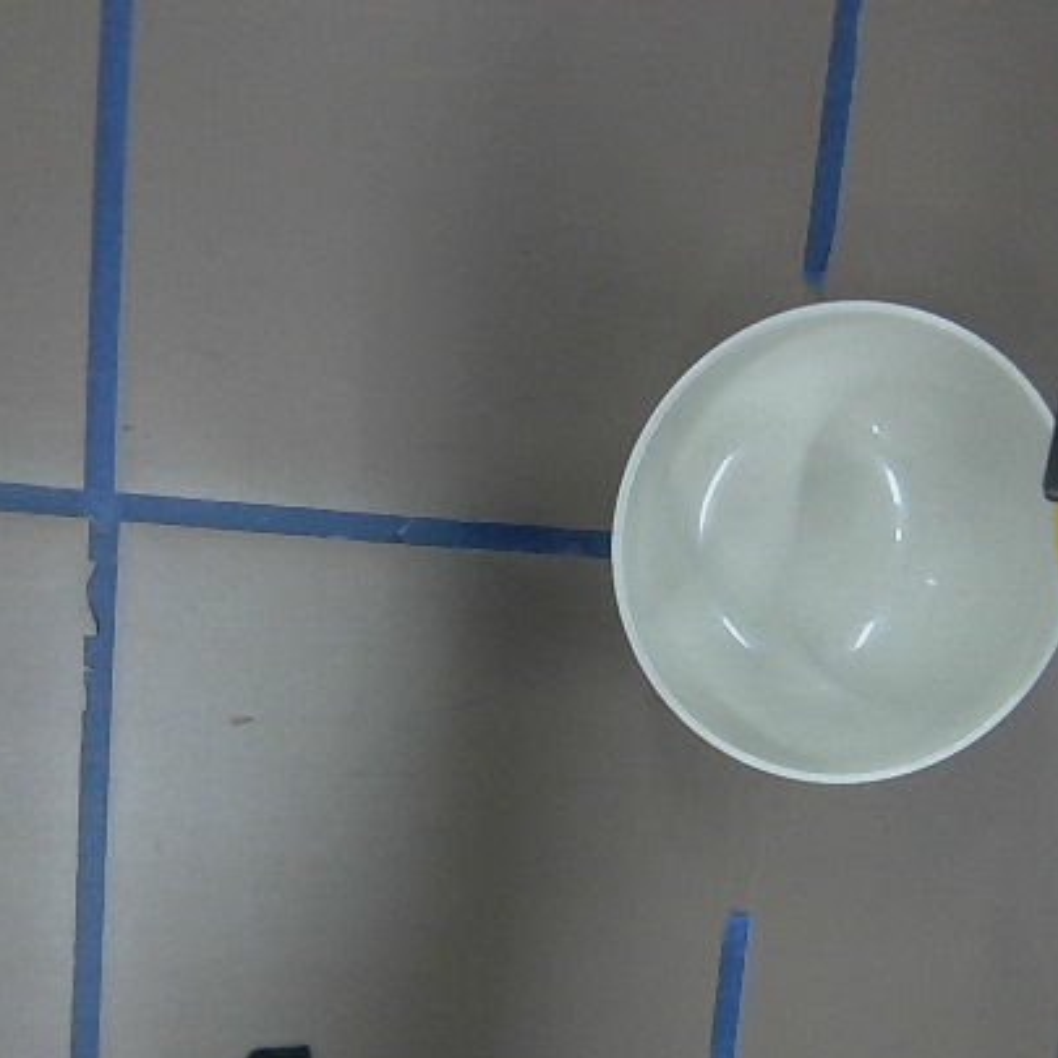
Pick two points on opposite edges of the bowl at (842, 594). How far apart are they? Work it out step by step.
Physical size ≈ 15.7 cm
Edge pixels: (816, 306), (856, 783)
Size in pixels = sqrt((856 - 816)^2 + (783 - 306)^2) = 479 px
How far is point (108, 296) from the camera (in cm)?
41.4
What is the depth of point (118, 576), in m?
0.43
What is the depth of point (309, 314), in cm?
42.1
